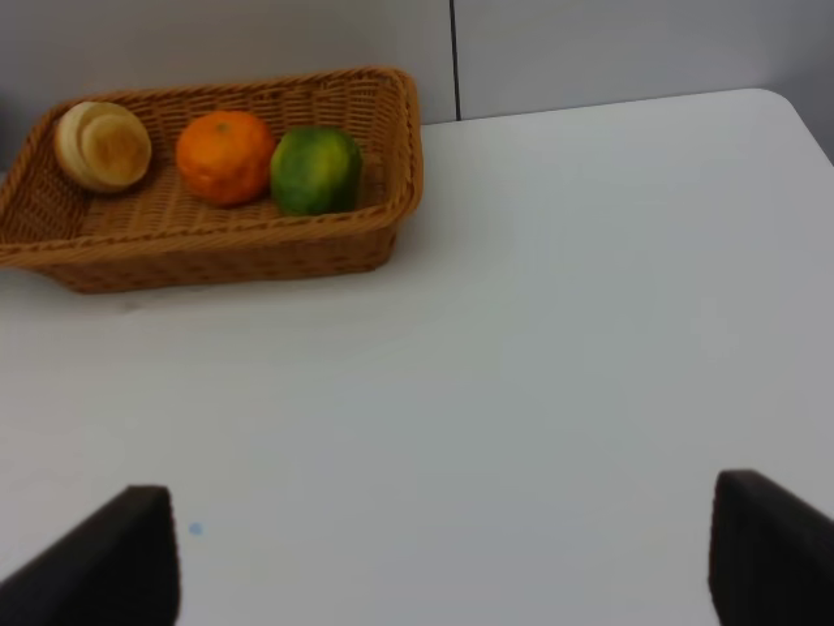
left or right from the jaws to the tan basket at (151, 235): Left
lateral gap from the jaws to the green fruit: Left: 7.1 cm
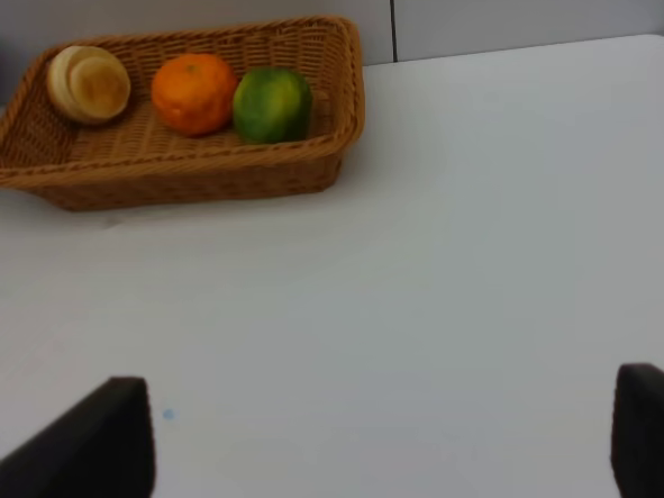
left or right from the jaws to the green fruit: Left
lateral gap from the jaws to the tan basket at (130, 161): Left: 17.2 cm
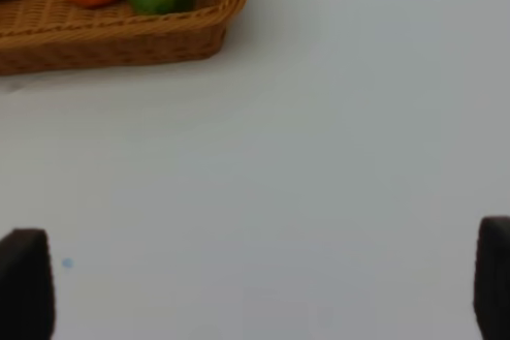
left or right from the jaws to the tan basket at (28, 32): Left
